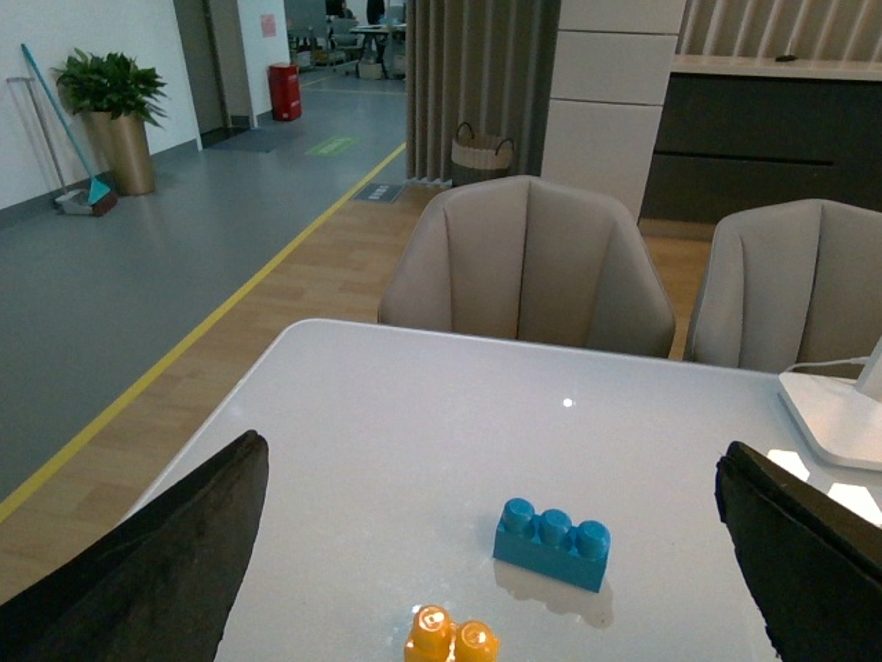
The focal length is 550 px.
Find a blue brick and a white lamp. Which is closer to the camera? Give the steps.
Blue brick: at (543, 544), depth: about 45.4 cm
White lamp: at (837, 413), depth: about 66.8 cm
Compare the depths: 45.4 < 66.8
Answer: blue brick
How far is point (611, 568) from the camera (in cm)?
48.2
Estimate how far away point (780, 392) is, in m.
0.724
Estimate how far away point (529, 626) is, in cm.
43.6
